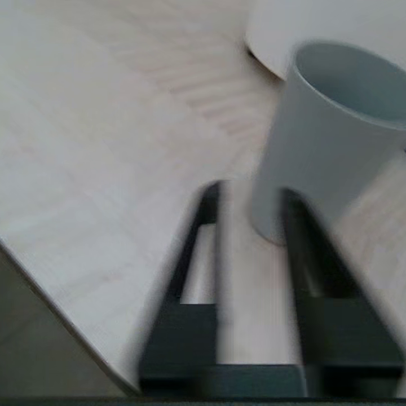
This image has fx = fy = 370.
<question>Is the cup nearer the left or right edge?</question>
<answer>right</answer>
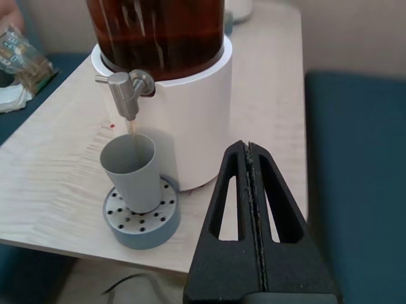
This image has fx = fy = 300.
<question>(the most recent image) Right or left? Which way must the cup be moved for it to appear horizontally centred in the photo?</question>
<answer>right</answer>
